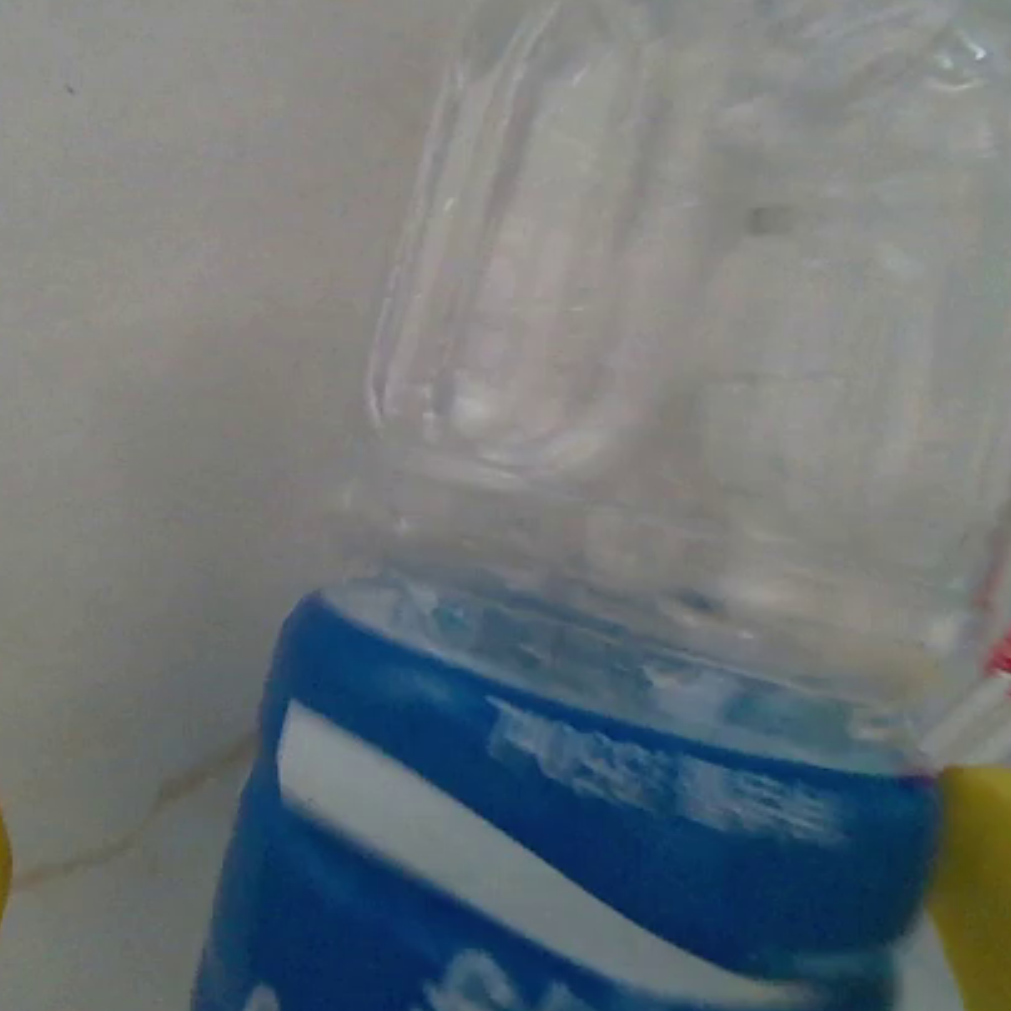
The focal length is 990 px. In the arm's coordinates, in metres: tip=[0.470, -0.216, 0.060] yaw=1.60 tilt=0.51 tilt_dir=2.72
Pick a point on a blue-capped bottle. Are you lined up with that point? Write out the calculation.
Blue-capped bottle: at (589, 797)
Spot straight below the gripper: (460, 822)
Error right in the image ≈ 0.003 m
Error up in the image ≈ 0.011 m
Image right, in the arm's axes = (cos(yaw), sin(yaw)) = (cos(1.60), sin(1.60)) = (-0.029, 1.000)
Image up, in the arm's axes = (-sin(yaw), cos(yaw)) = (-1.000, -0.029)
Move = error right * image right + error up * image up = 0.003 * (-0.029, 1.000) + 0.011 * (-1.000, -0.029) = (-0.011, 0.003) m
Goal = tip + move = (0.470, -0.216) + (-0.011, 0.003) = (0.459, -0.213) m
Distance to move = sqrt((-0.011)^2 + 0.003^2) = 0.011 m
Lined up (within 0.02 m)? 0.011 < 0.02, so yes
